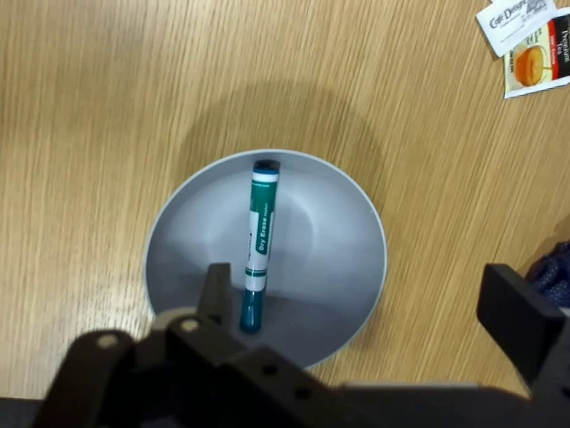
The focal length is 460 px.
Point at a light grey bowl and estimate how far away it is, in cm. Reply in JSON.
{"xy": [326, 272], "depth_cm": 37.2}
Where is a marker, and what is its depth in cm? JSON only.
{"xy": [267, 167], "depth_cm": 33.3}
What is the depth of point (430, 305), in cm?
41.9
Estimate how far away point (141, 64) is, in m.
0.33
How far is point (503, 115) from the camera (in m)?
0.37
